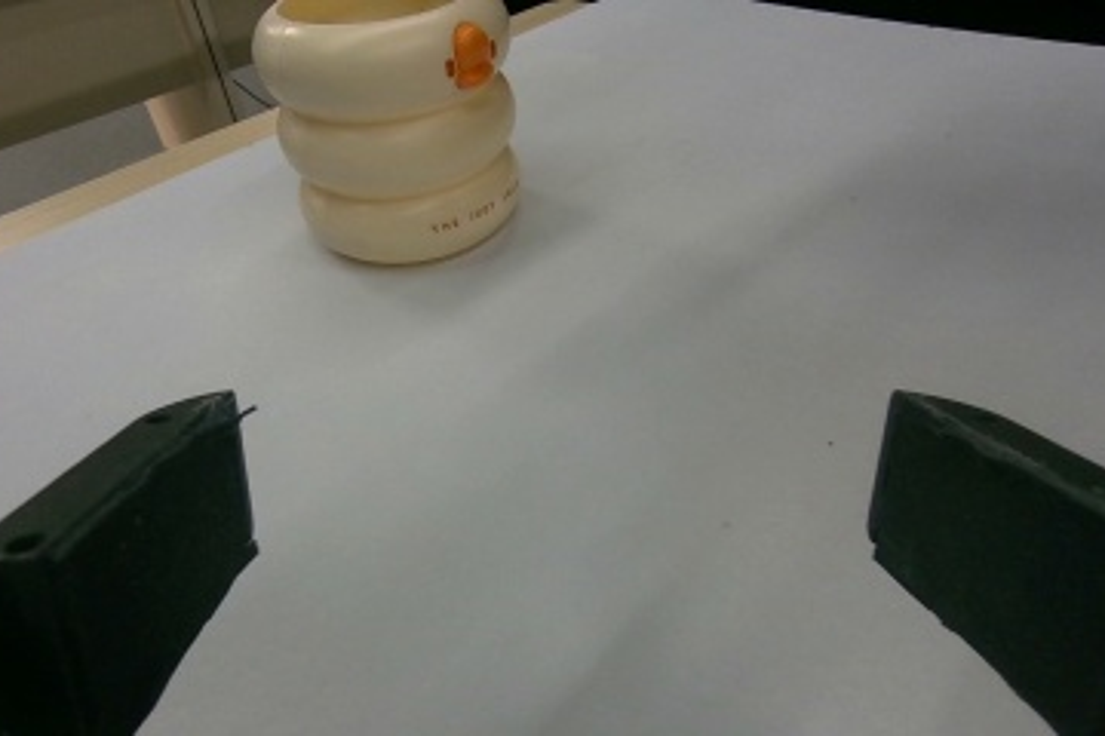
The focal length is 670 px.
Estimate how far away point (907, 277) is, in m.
0.267
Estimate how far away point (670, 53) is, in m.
0.459
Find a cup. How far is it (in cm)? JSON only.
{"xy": [394, 145], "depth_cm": 25.7}
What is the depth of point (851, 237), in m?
0.289
